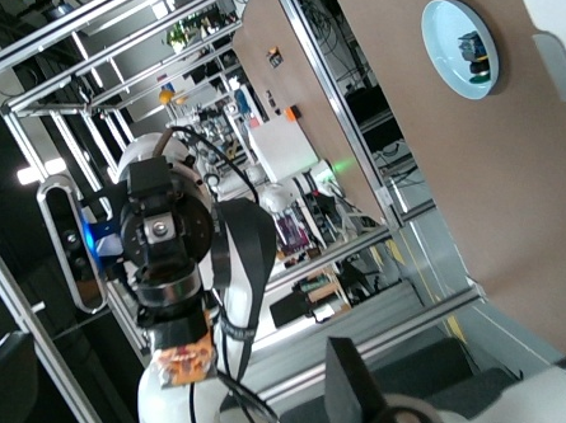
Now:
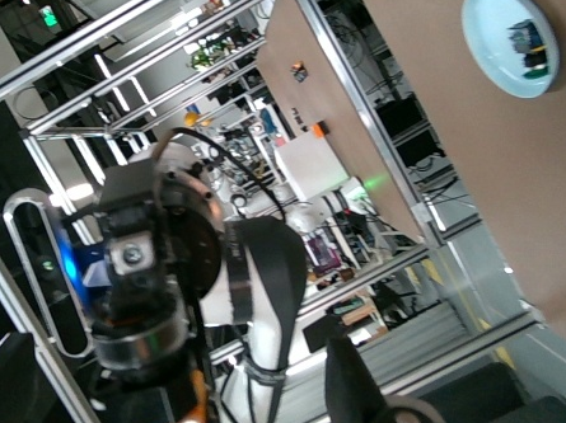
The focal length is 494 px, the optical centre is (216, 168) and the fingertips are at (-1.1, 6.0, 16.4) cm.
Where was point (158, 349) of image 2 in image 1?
[182, 293]
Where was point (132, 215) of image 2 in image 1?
[157, 201]
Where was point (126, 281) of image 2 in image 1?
[154, 248]
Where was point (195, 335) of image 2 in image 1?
[202, 288]
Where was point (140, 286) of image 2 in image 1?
[164, 252]
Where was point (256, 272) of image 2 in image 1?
[233, 245]
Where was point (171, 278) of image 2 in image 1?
[183, 246]
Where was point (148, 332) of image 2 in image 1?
[175, 282]
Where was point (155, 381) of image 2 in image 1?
[180, 314]
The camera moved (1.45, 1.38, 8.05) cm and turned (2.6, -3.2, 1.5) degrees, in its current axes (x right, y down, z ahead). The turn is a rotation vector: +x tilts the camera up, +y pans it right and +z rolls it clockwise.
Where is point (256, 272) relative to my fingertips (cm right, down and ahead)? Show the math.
Match in image 1: (233, 245)
Lens distortion: small
Without the rotation = (233, 245) rotated by (-2.6, 3.2, -1.5) degrees = (263, 268)
Parallax in x = 263 − 256 = 7 px, too small to triangulate
Depth by eye ≈ 42.8 cm
Right of the camera = (x − centre x) × depth ÷ focal length = (256 − 216) × 42.8 ÷ 494 = 3.5 cm
Down from the camera = (y − centre y) × depth ÷ focal length = (272 − 168) × 42.8 ÷ 494 = 9.0 cm
Offset = (right, down, depth) − fingertips = (3.5, 9.0, 42.8) − (-1.1, 6.0, 16.4) = (4.6, 3.0, 26.4) cm
Between the fingers? no
